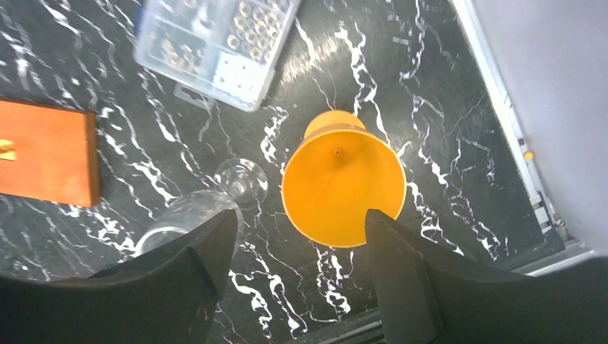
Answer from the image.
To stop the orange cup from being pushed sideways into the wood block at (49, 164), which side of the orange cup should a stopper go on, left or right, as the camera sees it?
left
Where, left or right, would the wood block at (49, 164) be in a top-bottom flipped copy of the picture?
left
